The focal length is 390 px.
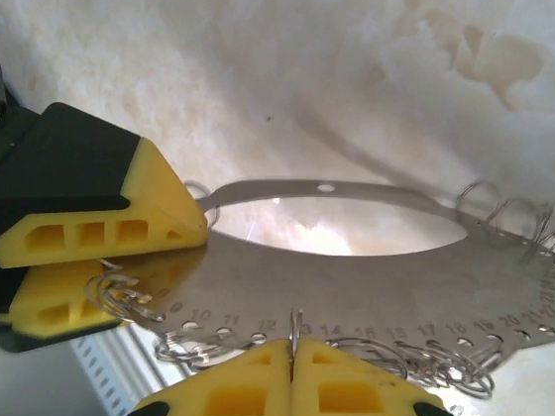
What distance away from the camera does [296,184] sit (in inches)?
9.41

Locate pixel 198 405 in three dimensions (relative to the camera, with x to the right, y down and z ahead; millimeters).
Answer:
(-13, 33, 64)

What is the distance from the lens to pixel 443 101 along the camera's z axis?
191 mm

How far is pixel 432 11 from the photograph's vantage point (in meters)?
0.191

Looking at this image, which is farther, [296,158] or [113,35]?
[113,35]

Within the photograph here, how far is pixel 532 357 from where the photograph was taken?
179mm

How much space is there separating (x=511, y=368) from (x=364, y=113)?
150 mm

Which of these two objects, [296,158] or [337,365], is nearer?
[337,365]

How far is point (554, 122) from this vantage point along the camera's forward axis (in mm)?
168

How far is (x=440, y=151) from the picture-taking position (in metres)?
0.194

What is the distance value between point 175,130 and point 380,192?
159mm

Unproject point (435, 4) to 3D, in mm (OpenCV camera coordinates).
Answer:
(78, -101, 190)

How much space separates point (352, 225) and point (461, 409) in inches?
4.42

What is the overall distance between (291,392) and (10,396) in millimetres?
537

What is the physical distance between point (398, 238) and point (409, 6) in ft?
0.394

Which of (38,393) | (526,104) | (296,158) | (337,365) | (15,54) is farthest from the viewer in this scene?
(38,393)

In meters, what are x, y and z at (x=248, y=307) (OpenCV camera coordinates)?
(-0.008, 0.028, 0.109)

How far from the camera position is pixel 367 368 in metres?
0.073

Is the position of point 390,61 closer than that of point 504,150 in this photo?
No

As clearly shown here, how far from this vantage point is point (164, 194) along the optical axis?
0.430 feet

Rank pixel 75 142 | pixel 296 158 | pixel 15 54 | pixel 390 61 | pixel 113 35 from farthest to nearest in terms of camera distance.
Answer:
1. pixel 15 54
2. pixel 113 35
3. pixel 296 158
4. pixel 390 61
5. pixel 75 142

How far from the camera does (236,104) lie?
0.258m
